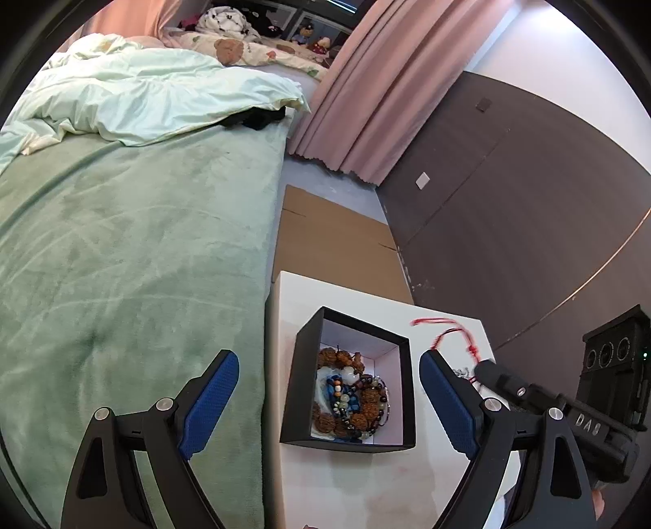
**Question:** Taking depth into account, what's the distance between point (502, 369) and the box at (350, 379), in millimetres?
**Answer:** Going straight from point (502, 369) to the box at (350, 379) covers 136 mm.

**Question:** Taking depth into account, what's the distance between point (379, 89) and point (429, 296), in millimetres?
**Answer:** Going straight from point (379, 89) to point (429, 296) covers 1188 mm.

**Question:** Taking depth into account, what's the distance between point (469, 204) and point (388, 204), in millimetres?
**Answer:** Going straight from point (469, 204) to point (388, 204) covers 680 mm.

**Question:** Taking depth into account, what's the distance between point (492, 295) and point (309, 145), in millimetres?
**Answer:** Going straight from point (492, 295) to point (309, 145) covers 1329 mm.

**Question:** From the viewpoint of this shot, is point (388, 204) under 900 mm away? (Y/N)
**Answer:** N

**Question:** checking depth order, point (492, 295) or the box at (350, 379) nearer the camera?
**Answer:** In the depth comparison of point (492, 295) and the box at (350, 379), the closer one is the box at (350, 379).

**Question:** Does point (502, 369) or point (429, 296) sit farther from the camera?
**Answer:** Of point (502, 369) and point (429, 296), the one farther from the camera is point (429, 296).

